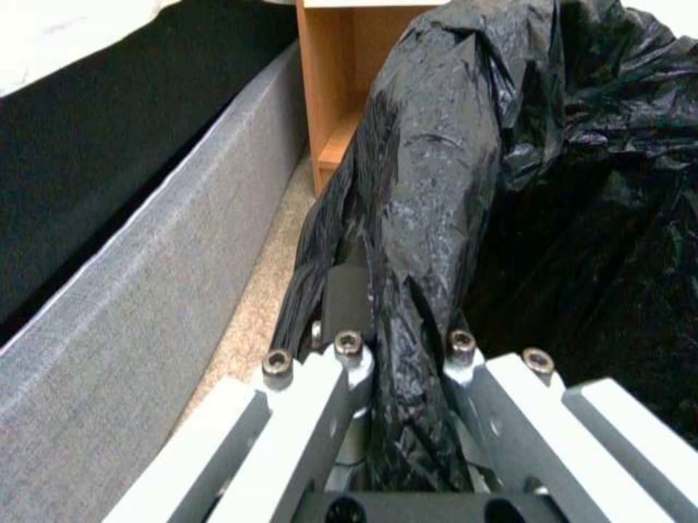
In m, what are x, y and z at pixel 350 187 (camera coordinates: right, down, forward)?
(0.000, -0.024, 0.153)

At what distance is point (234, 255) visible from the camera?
534 mm

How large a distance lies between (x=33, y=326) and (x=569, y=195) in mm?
402

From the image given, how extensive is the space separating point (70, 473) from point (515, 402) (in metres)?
0.38

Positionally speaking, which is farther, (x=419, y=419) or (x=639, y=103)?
(x=639, y=103)

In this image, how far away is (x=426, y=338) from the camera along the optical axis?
0.323ft

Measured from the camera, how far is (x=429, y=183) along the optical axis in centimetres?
11.1

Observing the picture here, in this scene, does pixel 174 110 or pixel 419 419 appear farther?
pixel 174 110

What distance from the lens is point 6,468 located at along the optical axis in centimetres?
26.0

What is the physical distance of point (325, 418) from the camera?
79 millimetres

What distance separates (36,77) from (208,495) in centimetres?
29.2

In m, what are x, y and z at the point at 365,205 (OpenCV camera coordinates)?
(0.006, -0.016, 0.140)

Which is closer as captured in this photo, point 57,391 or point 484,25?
point 484,25

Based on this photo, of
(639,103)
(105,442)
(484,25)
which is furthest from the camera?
(105,442)

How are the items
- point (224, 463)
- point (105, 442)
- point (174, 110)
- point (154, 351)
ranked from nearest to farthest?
point (224, 463), point (105, 442), point (154, 351), point (174, 110)

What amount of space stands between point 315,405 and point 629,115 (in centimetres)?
16.8

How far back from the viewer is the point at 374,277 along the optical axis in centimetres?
11.2

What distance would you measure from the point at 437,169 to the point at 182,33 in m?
0.45

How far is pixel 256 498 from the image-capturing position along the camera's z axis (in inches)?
2.40

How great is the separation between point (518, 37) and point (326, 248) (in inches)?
3.77

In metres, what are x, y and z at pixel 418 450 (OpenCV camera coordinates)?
(0.017, 0.036, 0.088)

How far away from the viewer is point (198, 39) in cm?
46.9

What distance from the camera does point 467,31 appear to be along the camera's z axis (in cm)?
12.8
